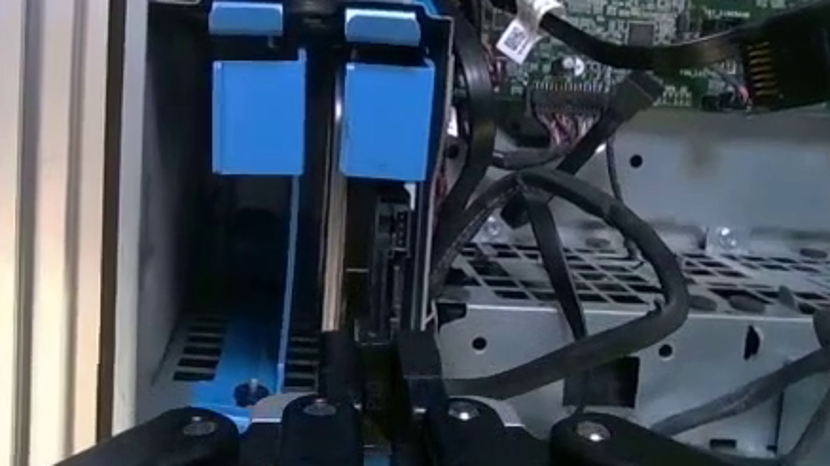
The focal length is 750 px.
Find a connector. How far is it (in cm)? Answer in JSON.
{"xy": [802, 55], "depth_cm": 10.9}
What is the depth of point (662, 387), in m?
0.240
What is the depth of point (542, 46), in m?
0.306
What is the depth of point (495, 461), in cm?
9.8
